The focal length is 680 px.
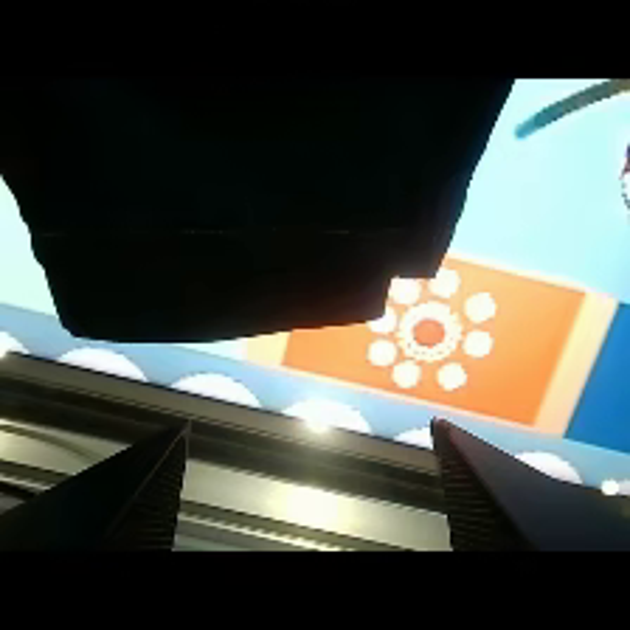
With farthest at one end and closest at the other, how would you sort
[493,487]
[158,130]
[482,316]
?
[482,316] > [158,130] > [493,487]

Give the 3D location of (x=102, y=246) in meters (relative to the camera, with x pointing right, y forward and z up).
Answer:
(-0.065, 0.229, 0.027)

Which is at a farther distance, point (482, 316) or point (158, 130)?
point (482, 316)

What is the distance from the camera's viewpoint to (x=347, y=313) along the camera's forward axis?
24.3 centimetres

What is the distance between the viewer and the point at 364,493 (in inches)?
13.80

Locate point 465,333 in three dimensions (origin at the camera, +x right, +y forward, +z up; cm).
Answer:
(7.9, 31.3, -0.3)

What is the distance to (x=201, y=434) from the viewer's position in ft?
1.14

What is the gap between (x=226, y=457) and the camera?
13.74 inches

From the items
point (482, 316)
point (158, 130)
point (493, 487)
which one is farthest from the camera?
point (482, 316)

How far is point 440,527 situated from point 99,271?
226 millimetres

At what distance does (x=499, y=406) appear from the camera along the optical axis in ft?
1.07

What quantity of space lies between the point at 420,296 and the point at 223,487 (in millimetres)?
145

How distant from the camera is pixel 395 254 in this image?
237 mm

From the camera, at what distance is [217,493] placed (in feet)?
1.17

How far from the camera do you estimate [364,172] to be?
221mm

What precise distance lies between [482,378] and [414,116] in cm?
14.8

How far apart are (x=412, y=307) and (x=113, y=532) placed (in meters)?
0.24

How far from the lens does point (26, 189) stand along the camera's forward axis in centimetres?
22.7

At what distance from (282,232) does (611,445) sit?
0.21 m

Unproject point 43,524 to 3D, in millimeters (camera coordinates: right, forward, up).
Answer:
(-30, 81, -24)

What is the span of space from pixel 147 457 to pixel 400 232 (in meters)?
0.15

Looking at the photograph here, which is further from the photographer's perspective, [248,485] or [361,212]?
[248,485]

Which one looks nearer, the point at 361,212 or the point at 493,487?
the point at 493,487
